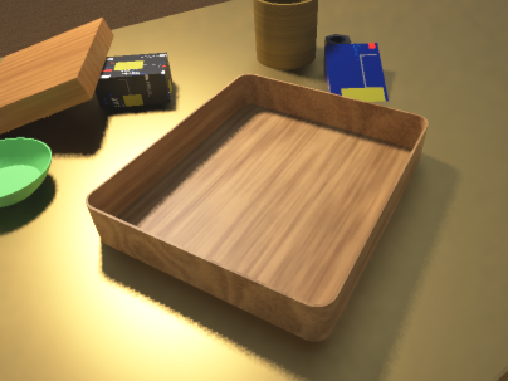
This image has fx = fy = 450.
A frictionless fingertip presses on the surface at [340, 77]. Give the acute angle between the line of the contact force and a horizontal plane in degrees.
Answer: 68
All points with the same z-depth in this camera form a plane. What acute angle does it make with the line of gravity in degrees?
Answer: 42
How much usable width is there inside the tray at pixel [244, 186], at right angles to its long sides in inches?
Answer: 7.8
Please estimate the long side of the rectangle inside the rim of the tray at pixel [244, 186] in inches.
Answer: 9.0
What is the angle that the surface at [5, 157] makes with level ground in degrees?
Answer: 48
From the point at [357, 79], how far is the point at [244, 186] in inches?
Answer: 8.3
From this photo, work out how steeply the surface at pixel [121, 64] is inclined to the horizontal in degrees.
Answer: 0
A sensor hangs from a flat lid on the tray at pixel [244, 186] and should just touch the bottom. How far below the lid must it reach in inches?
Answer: 1.4
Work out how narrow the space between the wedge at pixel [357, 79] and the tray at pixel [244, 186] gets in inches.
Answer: 1.7
